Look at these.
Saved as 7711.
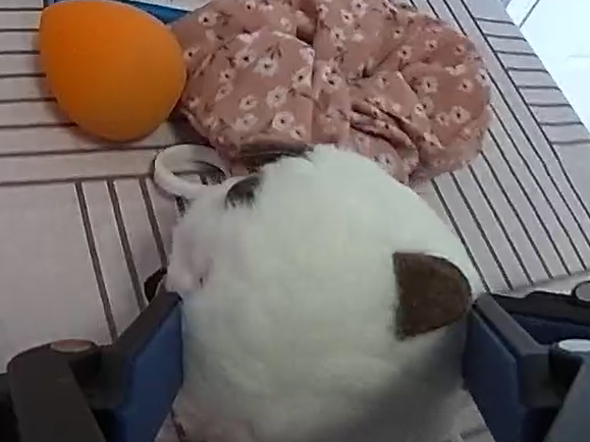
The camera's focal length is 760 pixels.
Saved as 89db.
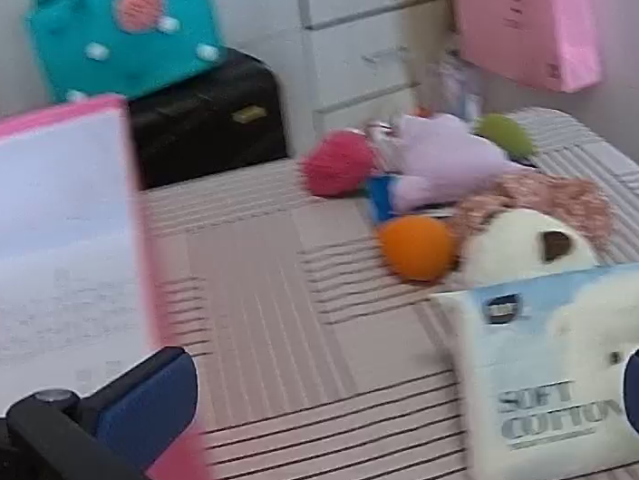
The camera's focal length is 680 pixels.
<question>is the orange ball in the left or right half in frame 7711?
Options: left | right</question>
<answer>left</answer>
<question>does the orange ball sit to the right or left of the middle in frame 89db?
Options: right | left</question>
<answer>right</answer>
